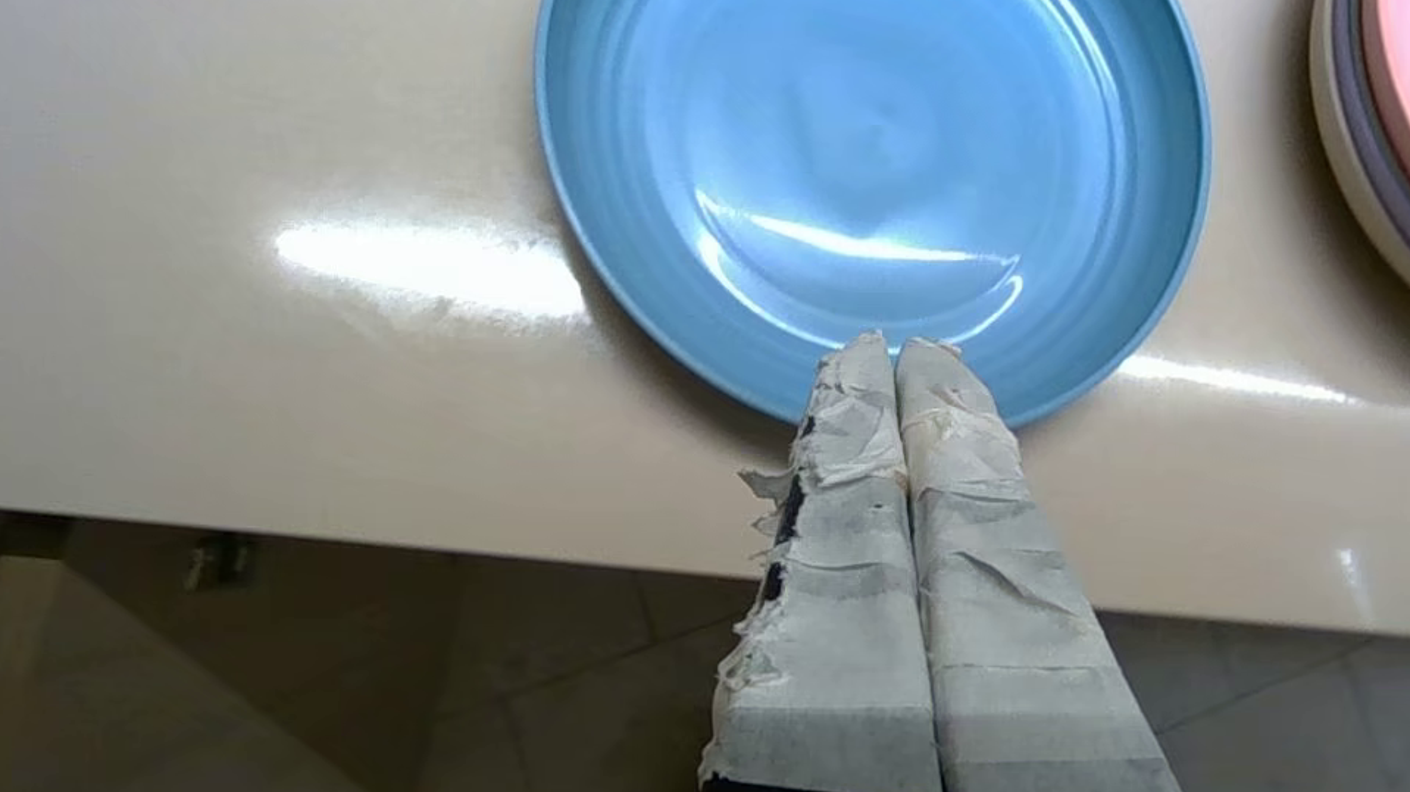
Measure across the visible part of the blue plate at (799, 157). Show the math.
True span ~ 19.5 cm
Edge pixels: (547, 157), (1207, 157)
Span in pixels = 1207 - 547 = 660 px
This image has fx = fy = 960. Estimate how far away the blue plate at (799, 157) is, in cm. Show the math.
Distance = focal length * true span / span in pixels = 960 * 19.5 / 660 = 28.4 cm
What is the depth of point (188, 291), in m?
0.245
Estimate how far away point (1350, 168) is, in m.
0.303
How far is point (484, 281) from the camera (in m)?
0.262
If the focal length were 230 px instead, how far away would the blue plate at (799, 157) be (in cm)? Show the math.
Distance = focal length * true span / span in pixels = 230 * 19.5 / 660 = 6.8 cm
